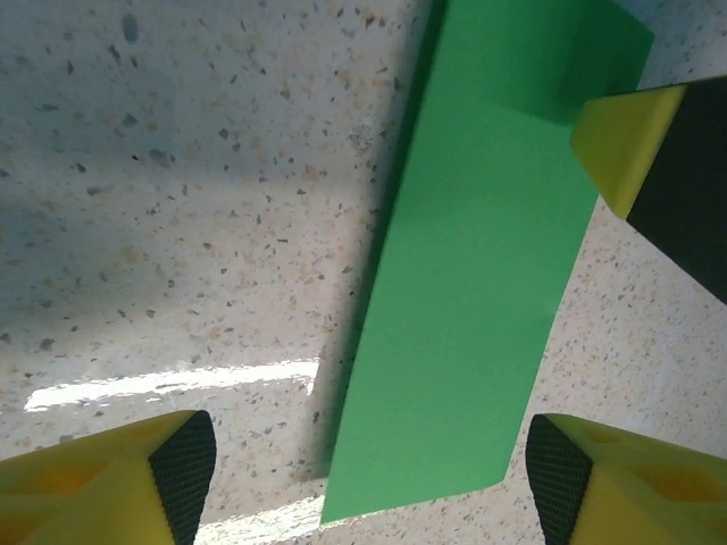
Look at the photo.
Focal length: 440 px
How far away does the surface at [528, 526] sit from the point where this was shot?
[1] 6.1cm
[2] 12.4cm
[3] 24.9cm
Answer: 3
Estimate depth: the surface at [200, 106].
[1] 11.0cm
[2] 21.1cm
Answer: 1
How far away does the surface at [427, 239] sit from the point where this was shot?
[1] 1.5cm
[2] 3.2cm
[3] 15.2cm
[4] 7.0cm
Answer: 3
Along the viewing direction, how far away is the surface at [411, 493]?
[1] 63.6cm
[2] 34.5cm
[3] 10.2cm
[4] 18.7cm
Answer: 4
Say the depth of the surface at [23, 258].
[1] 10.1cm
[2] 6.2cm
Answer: 1
